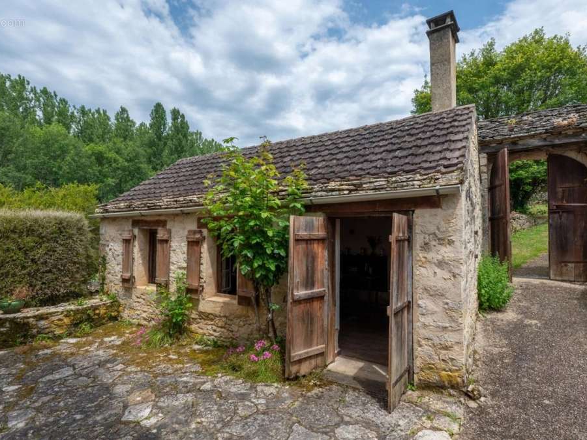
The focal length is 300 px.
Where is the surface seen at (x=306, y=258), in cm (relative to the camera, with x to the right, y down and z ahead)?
(20, 55, 437)

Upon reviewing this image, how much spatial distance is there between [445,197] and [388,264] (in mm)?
4995

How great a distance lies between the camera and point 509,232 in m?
7.08

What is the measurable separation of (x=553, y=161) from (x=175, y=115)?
26373 mm

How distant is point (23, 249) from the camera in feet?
22.6

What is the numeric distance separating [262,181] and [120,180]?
2602cm

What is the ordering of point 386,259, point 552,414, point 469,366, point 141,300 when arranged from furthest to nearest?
point 386,259 > point 141,300 > point 469,366 > point 552,414

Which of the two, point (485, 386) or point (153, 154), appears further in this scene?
point (153, 154)

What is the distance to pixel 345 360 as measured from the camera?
16.2 ft

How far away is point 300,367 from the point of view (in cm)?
436

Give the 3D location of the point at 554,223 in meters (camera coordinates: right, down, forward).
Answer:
(7.12, 0.11, 8.06)

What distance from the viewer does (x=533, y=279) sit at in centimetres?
808

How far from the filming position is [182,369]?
16.2 feet

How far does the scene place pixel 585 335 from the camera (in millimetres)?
4809

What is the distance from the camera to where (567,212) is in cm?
789

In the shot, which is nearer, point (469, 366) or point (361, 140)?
point (469, 366)

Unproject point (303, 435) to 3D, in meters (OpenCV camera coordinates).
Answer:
(0.11, 2.29, 3.24)

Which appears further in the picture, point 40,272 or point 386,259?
point 386,259

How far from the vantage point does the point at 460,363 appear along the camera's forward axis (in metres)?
3.79

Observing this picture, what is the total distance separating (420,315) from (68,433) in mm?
4379

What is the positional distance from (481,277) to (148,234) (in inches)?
304

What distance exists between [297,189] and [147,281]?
494 centimetres

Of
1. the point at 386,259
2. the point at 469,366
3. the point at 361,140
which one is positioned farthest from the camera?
the point at 386,259
